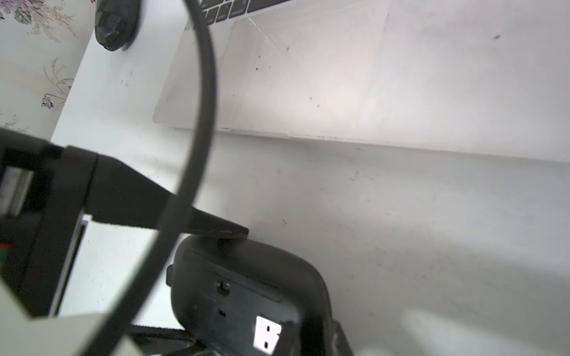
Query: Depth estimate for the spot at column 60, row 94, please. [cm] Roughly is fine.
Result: ~59 centimeters
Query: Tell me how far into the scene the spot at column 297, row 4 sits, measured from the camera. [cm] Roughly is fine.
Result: ~18 centimeters
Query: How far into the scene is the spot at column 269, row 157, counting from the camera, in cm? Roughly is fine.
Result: ~16 centimeters
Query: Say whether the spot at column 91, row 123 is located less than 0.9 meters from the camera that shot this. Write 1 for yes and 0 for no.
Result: 1
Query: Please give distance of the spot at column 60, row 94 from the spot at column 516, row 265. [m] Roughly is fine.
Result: ~0.76 meters
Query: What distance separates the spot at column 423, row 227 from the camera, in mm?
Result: ~101 millimeters
